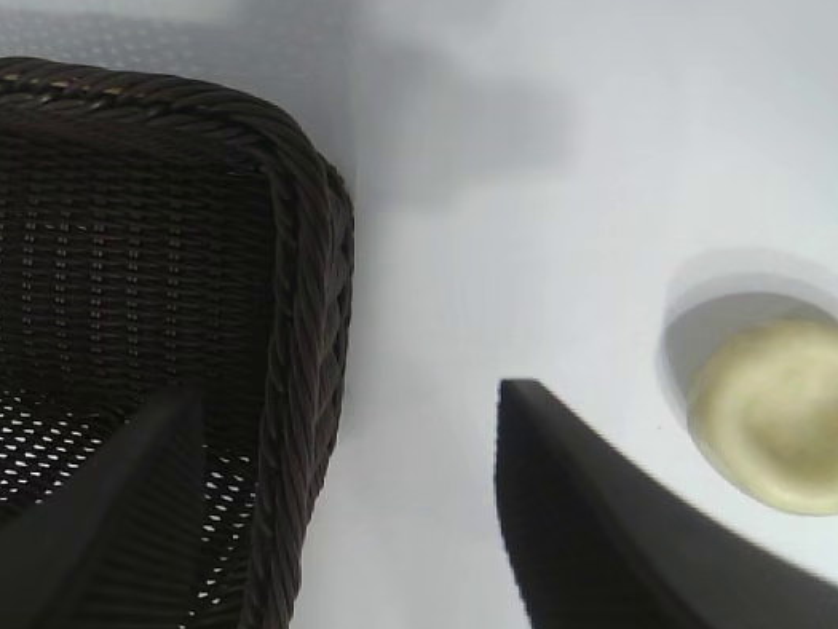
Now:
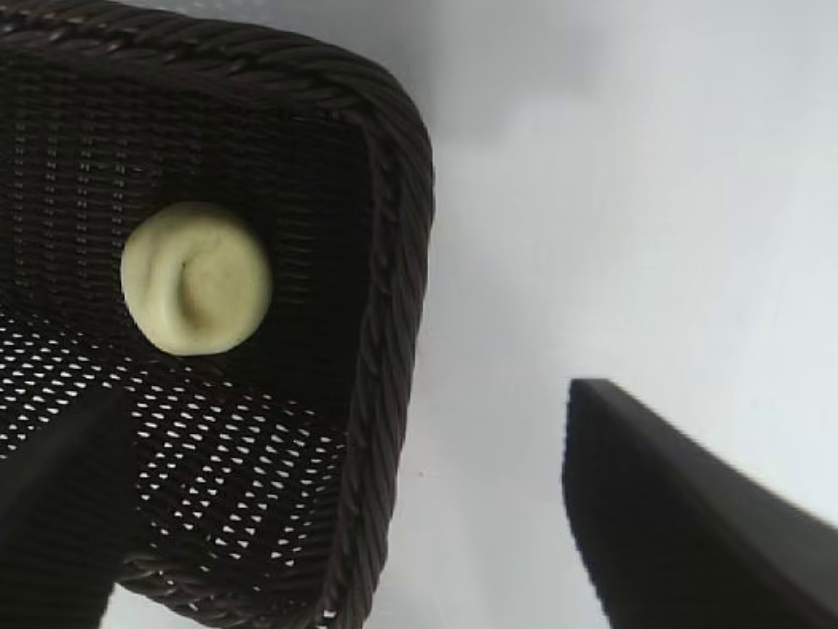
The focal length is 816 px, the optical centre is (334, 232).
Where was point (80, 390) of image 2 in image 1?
[20, 444]
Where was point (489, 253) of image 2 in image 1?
[410, 296]
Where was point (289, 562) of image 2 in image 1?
[215, 600]
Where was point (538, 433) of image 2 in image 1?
[463, 471]
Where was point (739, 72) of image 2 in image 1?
[624, 121]
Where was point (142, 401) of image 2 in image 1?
[81, 453]
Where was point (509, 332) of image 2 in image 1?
[432, 372]
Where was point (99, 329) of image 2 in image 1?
[42, 386]
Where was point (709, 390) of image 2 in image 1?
[618, 420]
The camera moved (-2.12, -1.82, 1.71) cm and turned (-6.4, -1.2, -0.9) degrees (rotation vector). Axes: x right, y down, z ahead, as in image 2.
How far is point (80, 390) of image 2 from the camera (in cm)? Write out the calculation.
Same point in image 1: (20, 444)
Lens distortion: small
With the camera's turn undone = (20, 444) rotated by (6.4, 1.2, 0.9) degrees = (44, 343)
Disparity in y = 343 - 390 = -47 px
Pixels from centre = 343 - 232 = 111 px
Depth = (focal length * move down - pixels from centre * move ahead) / disparity = (816 * (-1.82) - 111 * 1.71) / (-47) = (-1485.12 - 189.81) / (-47) = -1674.93 / (-47) = 35.6 cm
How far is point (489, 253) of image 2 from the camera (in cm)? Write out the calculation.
Same point in image 1: (410, 296)
Lens distortion: small
With the camera's turn undone = (410, 296) rotated by (6.4, 1.2, 0.9) degrees = (427, 206)
Disparity in x = 427 - 489 = -62 px
Pixels from centre = 427 - 334 = 93 px
Depth = (focal length * move right - pixels from centre * move ahead) / disparity = (816 * (-2.12) - 93 * 1.71) / (-62) = (-1729.92 - 159.03) / (-62) = -1888.95 / (-62) = 30.5 cm
